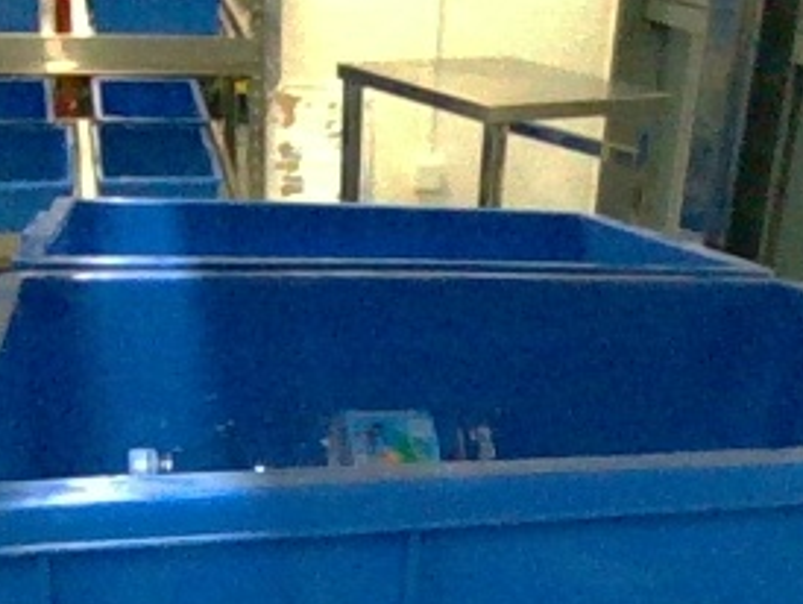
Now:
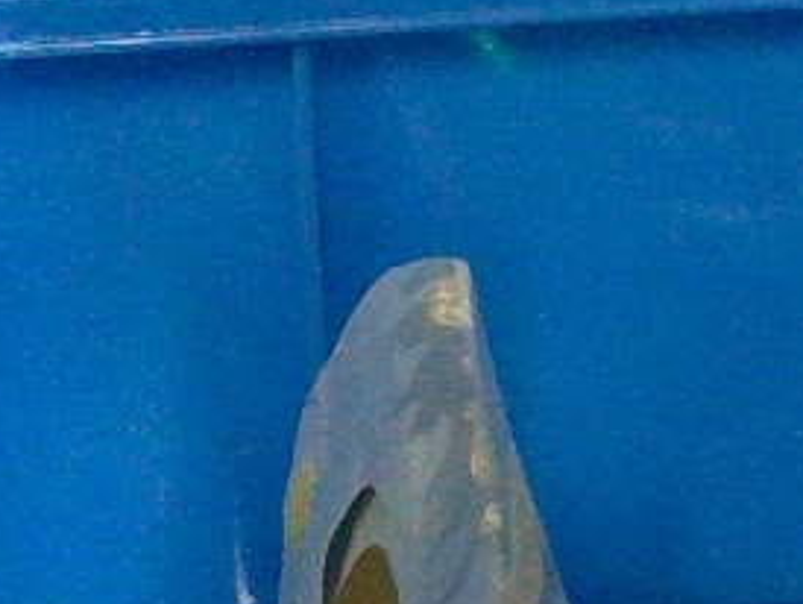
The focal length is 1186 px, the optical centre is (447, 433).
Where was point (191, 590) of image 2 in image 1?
out of view
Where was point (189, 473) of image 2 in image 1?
out of view
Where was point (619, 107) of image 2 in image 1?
[591, 567]
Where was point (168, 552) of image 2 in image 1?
out of view
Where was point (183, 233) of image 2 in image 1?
out of view
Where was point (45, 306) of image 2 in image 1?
out of view
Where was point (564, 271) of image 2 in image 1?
out of view
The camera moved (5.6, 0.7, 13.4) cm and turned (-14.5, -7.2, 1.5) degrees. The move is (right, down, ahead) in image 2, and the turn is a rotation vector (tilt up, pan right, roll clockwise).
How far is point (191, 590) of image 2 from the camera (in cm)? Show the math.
Same point in image 1: out of view, so can't triangulate
Estimated depth ≈ 24.9 cm
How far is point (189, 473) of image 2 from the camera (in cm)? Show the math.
Same point in image 1: out of view, so can't triangulate
Estimated depth ≈ 23.3 cm
